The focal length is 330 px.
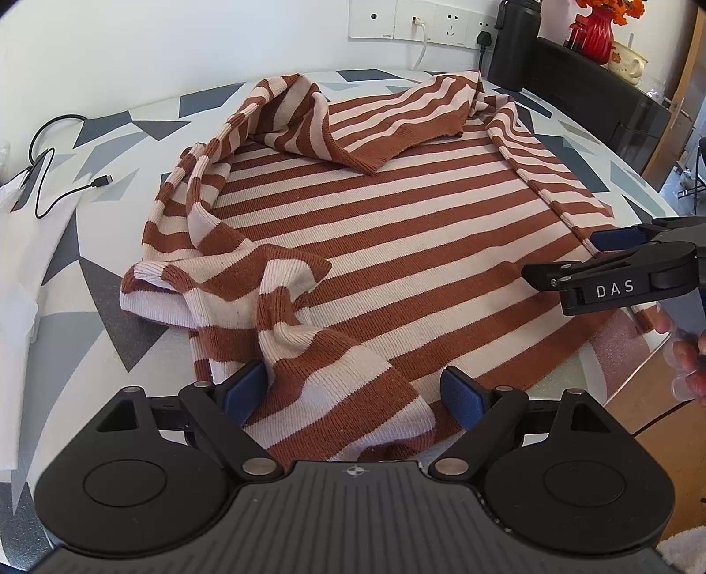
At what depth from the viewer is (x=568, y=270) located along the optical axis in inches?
6.67

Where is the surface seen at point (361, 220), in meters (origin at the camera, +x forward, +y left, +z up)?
(0.231, -0.004, 0.050)

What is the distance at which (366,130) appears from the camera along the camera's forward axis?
12.09 inches

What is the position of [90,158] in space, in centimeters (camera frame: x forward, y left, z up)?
(29.7, 34.7, 17.3)

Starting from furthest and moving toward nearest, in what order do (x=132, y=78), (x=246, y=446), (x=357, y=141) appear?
(x=132, y=78) > (x=357, y=141) > (x=246, y=446)

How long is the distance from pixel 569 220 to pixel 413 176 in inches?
5.95

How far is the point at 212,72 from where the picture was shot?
1.335 feet

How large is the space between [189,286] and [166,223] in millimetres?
93

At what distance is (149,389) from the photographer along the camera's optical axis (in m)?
0.15

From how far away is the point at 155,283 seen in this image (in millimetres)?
149

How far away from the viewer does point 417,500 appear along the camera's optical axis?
0.05 metres

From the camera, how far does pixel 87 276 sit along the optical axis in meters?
0.19

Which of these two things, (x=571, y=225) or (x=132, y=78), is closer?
(x=571, y=225)

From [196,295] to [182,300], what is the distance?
0.02 meters

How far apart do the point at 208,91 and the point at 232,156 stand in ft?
0.95

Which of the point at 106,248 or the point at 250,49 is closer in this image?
the point at 106,248

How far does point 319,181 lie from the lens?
0.843 ft

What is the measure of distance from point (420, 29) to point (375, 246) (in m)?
0.53

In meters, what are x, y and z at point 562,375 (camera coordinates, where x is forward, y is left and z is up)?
(0.168, -0.128, -0.052)

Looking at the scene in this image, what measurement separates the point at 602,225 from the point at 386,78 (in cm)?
40.6

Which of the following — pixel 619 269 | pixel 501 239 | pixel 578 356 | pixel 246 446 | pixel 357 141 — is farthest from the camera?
pixel 357 141

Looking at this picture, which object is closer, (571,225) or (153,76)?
(571,225)

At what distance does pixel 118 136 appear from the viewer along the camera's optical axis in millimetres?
327
